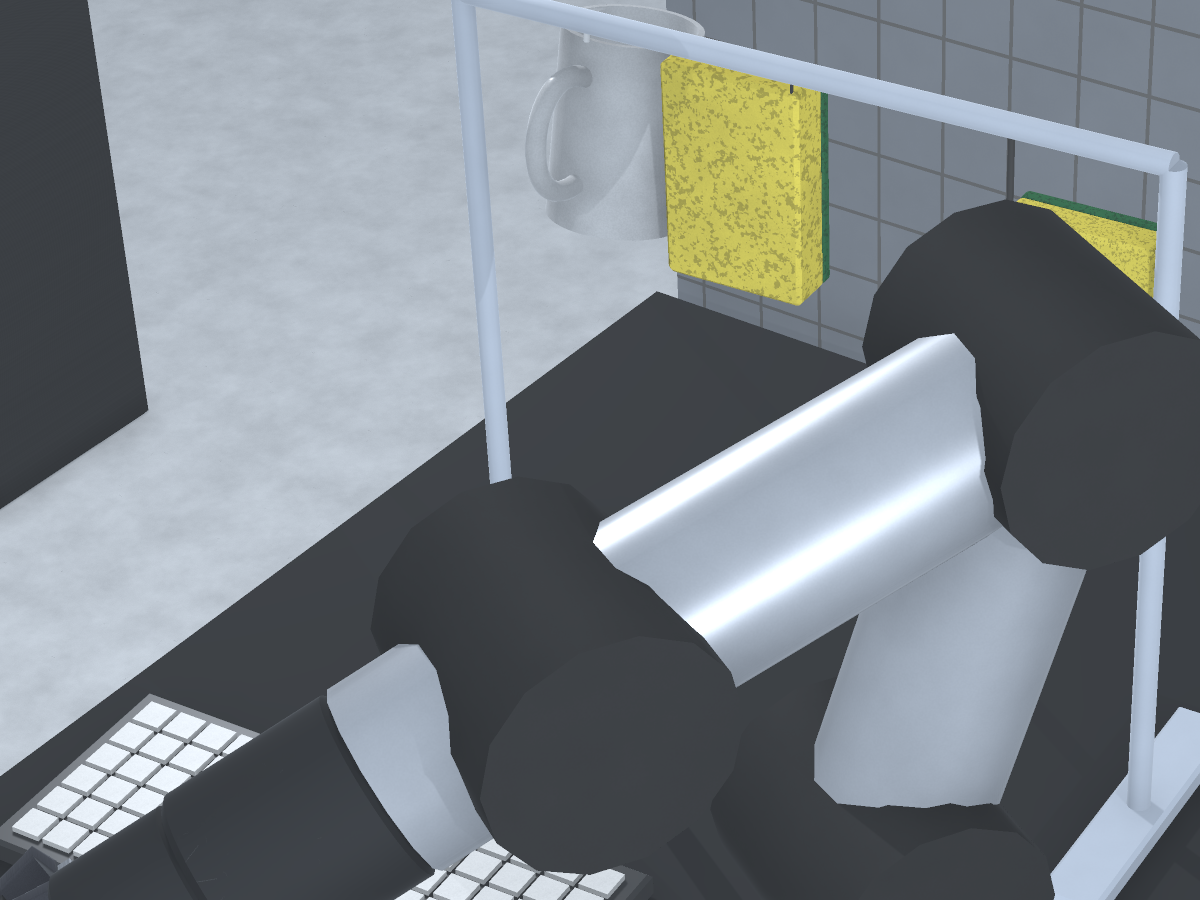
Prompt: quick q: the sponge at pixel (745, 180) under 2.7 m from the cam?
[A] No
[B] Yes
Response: B

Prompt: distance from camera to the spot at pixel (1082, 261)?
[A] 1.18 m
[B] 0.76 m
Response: A

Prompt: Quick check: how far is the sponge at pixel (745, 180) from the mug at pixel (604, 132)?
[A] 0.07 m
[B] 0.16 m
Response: A

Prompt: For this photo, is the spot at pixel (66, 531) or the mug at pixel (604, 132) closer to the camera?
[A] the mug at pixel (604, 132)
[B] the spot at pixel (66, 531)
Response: A

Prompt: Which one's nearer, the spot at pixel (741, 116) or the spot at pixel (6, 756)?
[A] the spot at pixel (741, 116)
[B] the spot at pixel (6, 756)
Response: A

